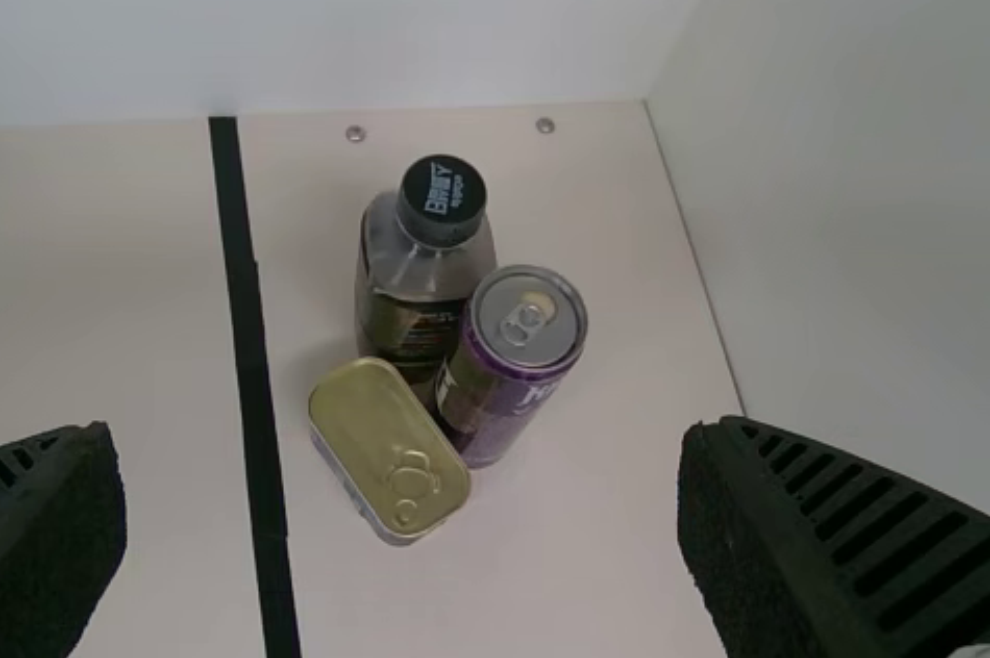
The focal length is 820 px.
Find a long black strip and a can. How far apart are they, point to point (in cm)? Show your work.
Long black strip: at (234, 215), depth ≈ 53.2 cm
Can: at (526, 319), depth ≈ 36.8 cm
Gap across the image ≈ 19.4 cm
Depth gap = 53.2 − 36.8 = 16.4 cm
Distance = √(gap across the image² + depth gap²) = √(19.4² + 16.4²) = 25.4 cm
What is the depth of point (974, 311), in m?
0.37
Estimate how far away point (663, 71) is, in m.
0.60
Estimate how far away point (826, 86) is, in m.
0.44
